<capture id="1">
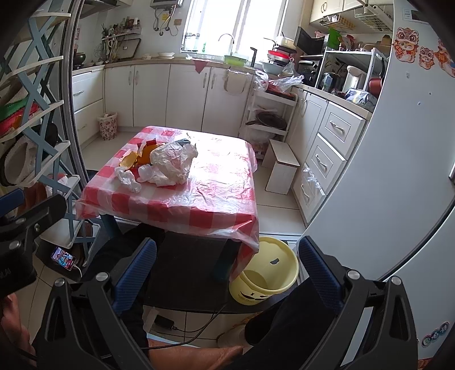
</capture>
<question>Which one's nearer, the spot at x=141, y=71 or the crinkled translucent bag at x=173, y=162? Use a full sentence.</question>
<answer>Of the spot at x=141, y=71 and the crinkled translucent bag at x=173, y=162, the lower depth value goes to the crinkled translucent bag at x=173, y=162.</answer>
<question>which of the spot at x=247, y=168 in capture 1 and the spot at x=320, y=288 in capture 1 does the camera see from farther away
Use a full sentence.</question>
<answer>Between the spot at x=320, y=288 in capture 1 and the spot at x=247, y=168 in capture 1, the one that lies farther from the camera is the spot at x=247, y=168 in capture 1.</answer>
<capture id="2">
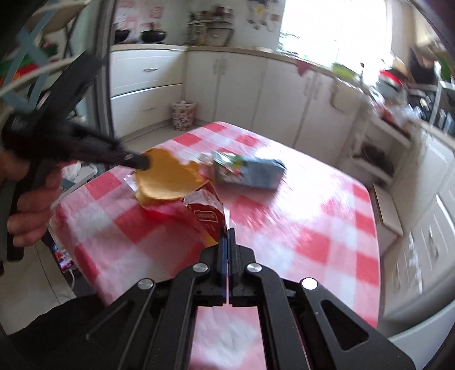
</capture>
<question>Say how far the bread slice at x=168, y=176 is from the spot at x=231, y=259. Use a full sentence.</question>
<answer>Measured point to point, the bread slice at x=168, y=176 and the spot at x=231, y=259 are 156 mm apart.</answer>
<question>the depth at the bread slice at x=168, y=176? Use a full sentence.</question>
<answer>The range from the camera to the bread slice at x=168, y=176 is 209 mm.</answer>
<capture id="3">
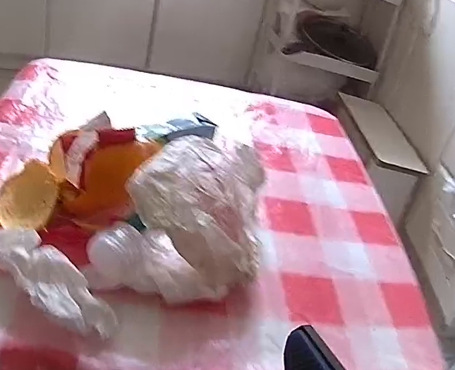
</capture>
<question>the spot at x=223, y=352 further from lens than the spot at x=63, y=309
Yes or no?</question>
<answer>Yes.</answer>
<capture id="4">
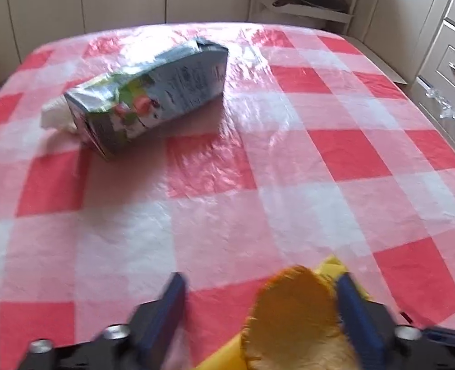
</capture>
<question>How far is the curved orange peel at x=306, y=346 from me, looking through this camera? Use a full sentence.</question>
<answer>The photo places the curved orange peel at x=306, y=346 at a depth of 89 mm.</answer>
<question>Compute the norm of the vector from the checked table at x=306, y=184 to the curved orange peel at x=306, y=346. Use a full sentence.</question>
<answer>Measured in 3D, the distance from the checked table at x=306, y=184 to the curved orange peel at x=306, y=346 is 104 mm.</answer>
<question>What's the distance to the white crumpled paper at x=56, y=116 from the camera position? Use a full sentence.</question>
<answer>The distance between the lens and the white crumpled paper at x=56, y=116 is 183 mm.</answer>
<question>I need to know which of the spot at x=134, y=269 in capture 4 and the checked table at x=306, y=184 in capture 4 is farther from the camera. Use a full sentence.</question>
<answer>Seen from the camera, of the spot at x=134, y=269 in capture 4 and the checked table at x=306, y=184 in capture 4 the further one is the checked table at x=306, y=184 in capture 4.</answer>
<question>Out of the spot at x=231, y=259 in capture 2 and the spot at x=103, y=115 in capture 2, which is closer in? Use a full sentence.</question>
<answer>In the depth comparison of the spot at x=231, y=259 in capture 2 and the spot at x=103, y=115 in capture 2, the closer one is the spot at x=231, y=259 in capture 2.</answer>
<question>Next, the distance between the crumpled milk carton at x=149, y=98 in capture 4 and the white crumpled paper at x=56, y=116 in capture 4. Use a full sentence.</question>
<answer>The real-world distance between the crumpled milk carton at x=149, y=98 in capture 4 and the white crumpled paper at x=56, y=116 in capture 4 is approximately 83 mm.</answer>
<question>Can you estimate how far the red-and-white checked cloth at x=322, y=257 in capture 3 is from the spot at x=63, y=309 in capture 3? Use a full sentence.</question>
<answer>From the spot at x=63, y=309 in capture 3 to the red-and-white checked cloth at x=322, y=257 in capture 3 it is 266 mm.</answer>
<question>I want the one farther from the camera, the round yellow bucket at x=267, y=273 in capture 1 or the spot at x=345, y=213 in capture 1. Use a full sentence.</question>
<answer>Comparing the spot at x=345, y=213 in capture 1 and the round yellow bucket at x=267, y=273 in capture 1, the more distant object is the round yellow bucket at x=267, y=273 in capture 1.</answer>
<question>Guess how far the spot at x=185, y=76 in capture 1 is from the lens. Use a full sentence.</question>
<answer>From the lens, the spot at x=185, y=76 in capture 1 is about 1290 mm away.</answer>
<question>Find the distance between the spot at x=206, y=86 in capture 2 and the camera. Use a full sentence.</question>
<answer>The distance between the camera and the spot at x=206, y=86 in capture 2 comes out to 1326 mm.</answer>
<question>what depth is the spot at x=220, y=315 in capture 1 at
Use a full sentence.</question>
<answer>Looking through the camera, the spot at x=220, y=315 in capture 1 is about 574 mm away.</answer>
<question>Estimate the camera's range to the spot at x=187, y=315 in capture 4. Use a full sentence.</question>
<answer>Seen from the camera, the spot at x=187, y=315 in capture 4 lies at a depth of 114 mm.</answer>
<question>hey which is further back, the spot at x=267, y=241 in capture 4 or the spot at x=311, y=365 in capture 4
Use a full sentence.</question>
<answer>In terms of distance to the camera, between the spot at x=267, y=241 in capture 4 and the spot at x=311, y=365 in capture 4 the larger belongs to the spot at x=267, y=241 in capture 4.</answer>
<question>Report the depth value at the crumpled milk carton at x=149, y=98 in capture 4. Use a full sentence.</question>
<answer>In camera coordinates, the crumpled milk carton at x=149, y=98 in capture 4 has a depth of 173 mm.</answer>
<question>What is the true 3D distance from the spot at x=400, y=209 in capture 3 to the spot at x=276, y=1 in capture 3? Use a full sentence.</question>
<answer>A string stretched from the spot at x=400, y=209 in capture 3 to the spot at x=276, y=1 in capture 3 would measure 774 mm.</answer>
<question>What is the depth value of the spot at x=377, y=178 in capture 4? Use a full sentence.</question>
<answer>The depth of the spot at x=377, y=178 in capture 4 is 179 mm.</answer>
